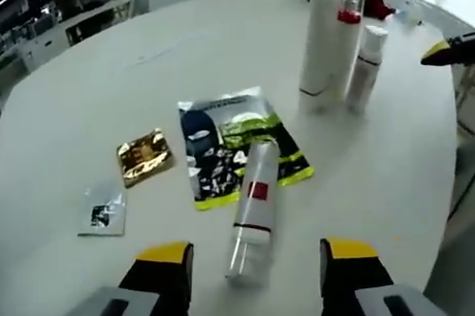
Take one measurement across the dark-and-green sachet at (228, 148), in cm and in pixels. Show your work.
Actual size ≈ 11.8 cm
Opposite edges: (187, 157), (290, 135)
Size in the image = √((290 − 187)² + (157 − 135)²) = 105 px
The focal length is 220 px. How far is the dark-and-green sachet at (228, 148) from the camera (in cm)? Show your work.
Distance = focal length × actual size ÷ size in the image = 220 × 11.8 ÷ 105 = 24.7 cm
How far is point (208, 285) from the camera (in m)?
0.142
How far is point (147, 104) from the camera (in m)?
0.300
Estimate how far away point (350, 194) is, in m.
0.197
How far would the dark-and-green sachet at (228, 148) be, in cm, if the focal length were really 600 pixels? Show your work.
Distance = focal length × actual size ÷ size in the image = 600 × 11.8 ÷ 105 = 67.4 cm
